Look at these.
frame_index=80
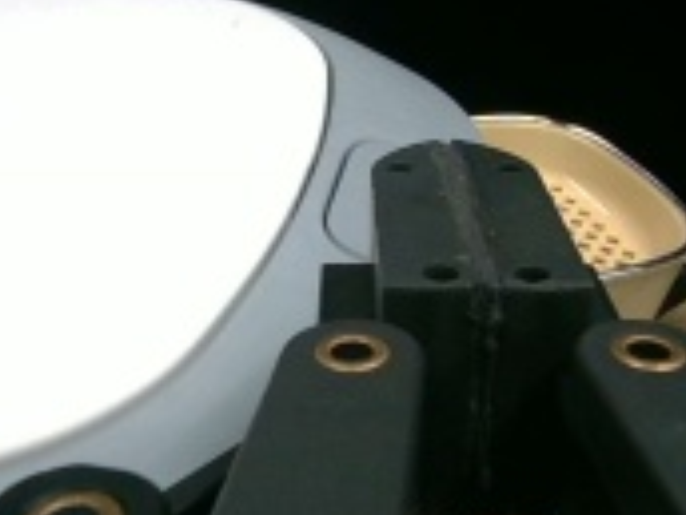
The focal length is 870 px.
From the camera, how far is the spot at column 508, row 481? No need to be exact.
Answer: 9 centimetres.
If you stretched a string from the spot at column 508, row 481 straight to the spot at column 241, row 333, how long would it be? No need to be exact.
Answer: 4 centimetres.
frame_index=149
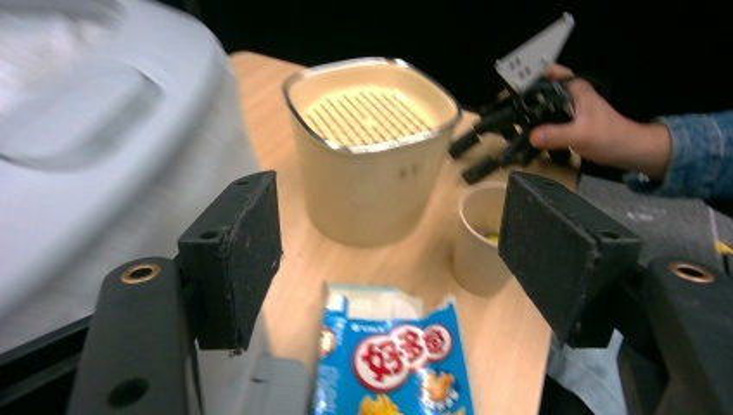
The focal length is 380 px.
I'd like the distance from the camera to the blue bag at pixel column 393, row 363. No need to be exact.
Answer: 28 centimetres.
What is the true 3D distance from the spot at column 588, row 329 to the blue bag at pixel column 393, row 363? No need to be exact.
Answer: 22 centimetres.
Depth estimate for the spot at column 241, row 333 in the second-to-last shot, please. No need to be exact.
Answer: 11 centimetres.
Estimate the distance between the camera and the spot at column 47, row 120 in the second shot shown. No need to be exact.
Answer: 8 centimetres.
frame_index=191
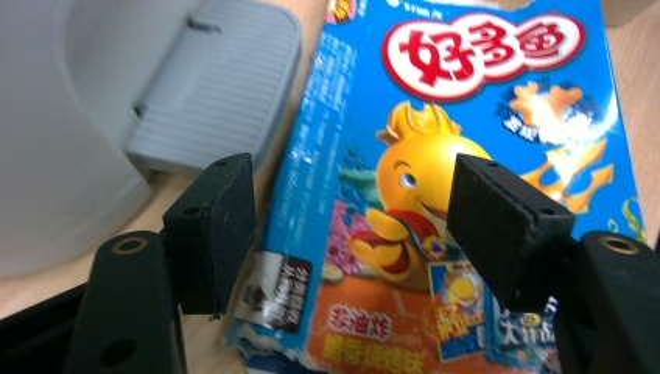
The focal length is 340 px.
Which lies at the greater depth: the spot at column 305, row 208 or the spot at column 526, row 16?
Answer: The spot at column 526, row 16.
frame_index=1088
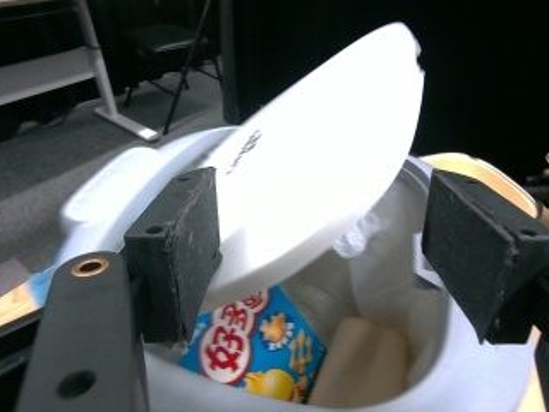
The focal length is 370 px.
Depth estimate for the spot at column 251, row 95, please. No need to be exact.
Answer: 165 centimetres.
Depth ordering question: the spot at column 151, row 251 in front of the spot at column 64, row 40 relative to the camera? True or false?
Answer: True.
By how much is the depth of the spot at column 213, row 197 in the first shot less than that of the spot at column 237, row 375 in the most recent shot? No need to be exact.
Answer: 12 centimetres.
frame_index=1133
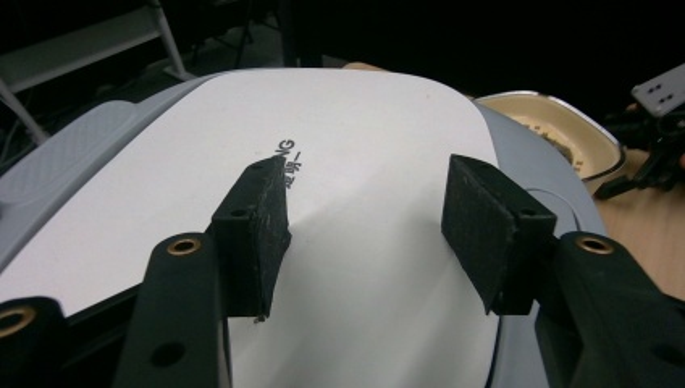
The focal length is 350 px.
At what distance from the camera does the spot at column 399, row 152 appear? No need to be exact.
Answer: 13 centimetres.
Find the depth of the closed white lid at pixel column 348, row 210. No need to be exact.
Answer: 12 centimetres.
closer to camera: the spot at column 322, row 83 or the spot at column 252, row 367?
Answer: The spot at column 252, row 367.
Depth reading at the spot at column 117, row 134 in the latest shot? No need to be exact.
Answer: 15 centimetres.
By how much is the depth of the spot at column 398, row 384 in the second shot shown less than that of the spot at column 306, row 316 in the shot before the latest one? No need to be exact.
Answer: 7 centimetres.
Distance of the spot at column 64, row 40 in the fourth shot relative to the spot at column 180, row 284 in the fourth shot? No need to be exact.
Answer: 234 centimetres.
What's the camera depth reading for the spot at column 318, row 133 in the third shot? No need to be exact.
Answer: 12 centimetres.
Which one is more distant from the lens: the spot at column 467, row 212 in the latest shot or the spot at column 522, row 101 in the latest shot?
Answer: The spot at column 522, row 101 in the latest shot.
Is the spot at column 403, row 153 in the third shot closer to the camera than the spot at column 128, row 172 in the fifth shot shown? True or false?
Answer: True.
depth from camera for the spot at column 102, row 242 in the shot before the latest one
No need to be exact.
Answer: 17 centimetres.
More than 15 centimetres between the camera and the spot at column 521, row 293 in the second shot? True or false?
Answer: True.
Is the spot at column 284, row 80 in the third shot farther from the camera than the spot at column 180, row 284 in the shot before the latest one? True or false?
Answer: True.
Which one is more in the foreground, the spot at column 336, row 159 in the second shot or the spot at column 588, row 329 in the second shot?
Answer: The spot at column 588, row 329 in the second shot.
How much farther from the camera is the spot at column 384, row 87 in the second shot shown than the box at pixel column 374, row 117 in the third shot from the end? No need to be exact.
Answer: 27 centimetres.
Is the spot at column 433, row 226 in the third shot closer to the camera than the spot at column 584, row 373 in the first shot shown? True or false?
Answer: False.
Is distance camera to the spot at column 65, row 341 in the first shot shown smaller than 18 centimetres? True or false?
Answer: True.
